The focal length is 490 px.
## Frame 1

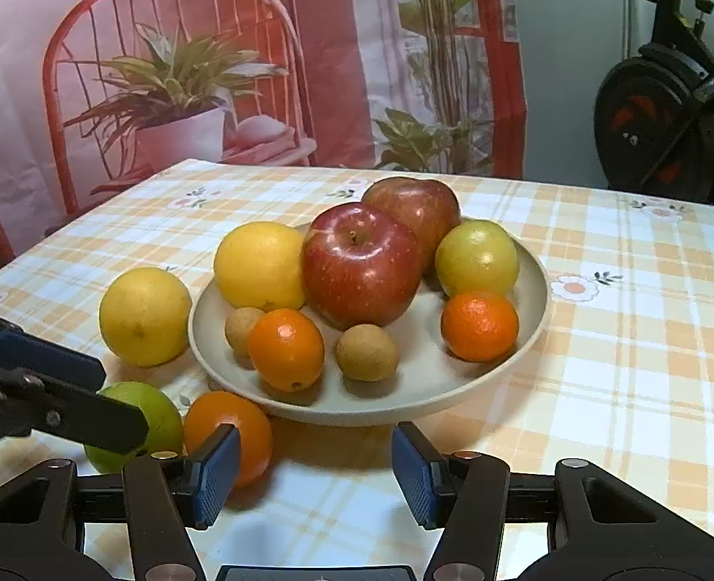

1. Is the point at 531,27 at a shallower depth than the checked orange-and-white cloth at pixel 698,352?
no
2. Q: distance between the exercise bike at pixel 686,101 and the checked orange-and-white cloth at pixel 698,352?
41.8 in or so.
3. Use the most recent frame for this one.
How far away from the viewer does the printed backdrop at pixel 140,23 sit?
23.1 in from the camera.
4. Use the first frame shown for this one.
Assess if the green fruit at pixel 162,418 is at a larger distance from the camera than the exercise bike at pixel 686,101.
no
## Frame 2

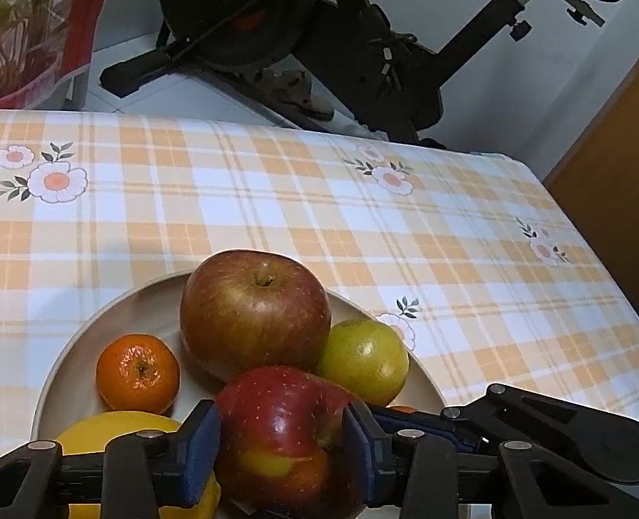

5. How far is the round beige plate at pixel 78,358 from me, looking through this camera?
Maybe 7.1 in.
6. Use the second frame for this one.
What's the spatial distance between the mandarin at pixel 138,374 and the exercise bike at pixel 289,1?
That's roughly 44.7 in.
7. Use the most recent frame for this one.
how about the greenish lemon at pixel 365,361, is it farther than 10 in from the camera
no
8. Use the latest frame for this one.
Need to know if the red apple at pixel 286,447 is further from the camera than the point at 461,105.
no
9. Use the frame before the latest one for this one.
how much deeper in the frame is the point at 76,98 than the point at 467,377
by 14.4 in
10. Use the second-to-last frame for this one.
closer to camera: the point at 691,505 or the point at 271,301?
The point at 691,505 sits closer.
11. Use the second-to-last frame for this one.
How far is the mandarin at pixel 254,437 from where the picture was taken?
About 7.1 in from the camera.
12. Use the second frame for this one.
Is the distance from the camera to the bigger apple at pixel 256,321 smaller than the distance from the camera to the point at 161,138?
yes
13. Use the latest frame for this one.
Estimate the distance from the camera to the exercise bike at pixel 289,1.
The camera is 43.0 in from the exercise bike at pixel 289,1.
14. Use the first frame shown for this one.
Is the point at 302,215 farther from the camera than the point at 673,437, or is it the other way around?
That's the point at 302,215.
